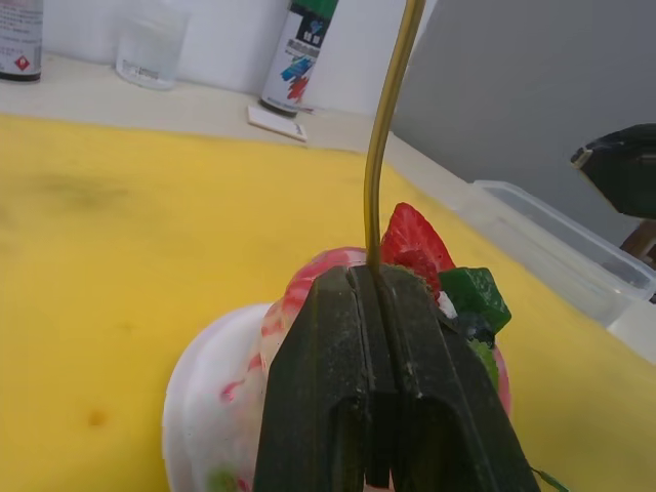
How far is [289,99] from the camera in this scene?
571 millimetres

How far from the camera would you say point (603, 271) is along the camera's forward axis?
0.462 meters

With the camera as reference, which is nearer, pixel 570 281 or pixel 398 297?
pixel 398 297

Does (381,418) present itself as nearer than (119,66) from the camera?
Yes

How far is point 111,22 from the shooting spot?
44.1 centimetres

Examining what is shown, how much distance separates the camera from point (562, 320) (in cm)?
35.8

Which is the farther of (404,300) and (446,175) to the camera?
(446,175)

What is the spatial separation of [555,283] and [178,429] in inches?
16.22

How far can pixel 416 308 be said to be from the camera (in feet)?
0.232

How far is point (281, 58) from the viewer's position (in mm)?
544

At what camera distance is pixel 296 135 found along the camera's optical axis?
0.518 meters

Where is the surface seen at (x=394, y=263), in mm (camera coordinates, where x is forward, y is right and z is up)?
(113, 20, -6)

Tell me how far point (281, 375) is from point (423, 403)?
21 millimetres

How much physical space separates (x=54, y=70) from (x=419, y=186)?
42.7 centimetres

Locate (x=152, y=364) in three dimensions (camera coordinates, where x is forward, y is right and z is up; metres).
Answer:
(0.162, -0.069, -0.050)

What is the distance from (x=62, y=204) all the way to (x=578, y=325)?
0.414 metres

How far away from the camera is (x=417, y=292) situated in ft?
0.247
